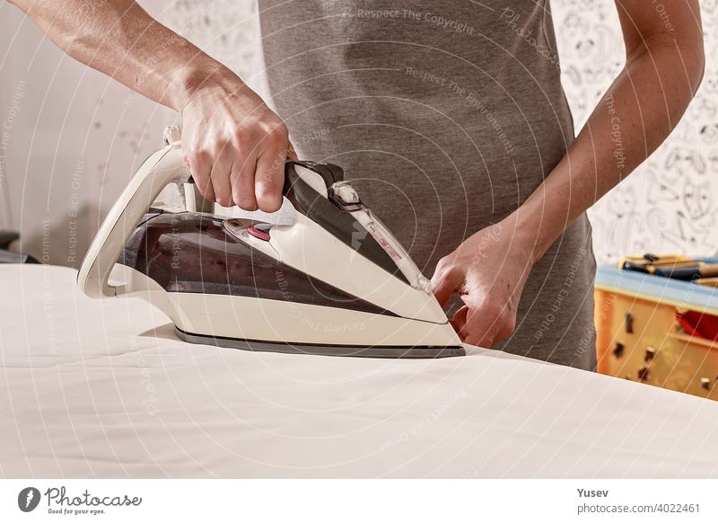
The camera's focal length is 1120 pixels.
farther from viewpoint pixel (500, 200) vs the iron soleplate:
Pixel (500, 200).
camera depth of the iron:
861 mm.
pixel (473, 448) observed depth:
674 mm.
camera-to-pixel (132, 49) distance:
848 mm.
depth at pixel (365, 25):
1005 mm.
